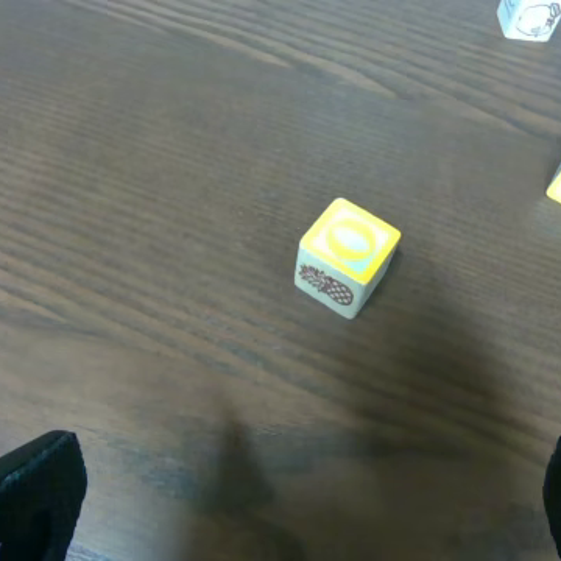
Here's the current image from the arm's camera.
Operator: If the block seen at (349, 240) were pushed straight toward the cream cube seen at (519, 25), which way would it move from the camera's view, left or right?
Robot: Right
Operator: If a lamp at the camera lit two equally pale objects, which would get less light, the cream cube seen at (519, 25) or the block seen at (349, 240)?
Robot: The cream cube
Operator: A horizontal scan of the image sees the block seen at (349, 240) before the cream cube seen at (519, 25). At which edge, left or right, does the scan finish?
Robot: Right
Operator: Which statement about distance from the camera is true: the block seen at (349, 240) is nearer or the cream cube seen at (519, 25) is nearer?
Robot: The block is nearer
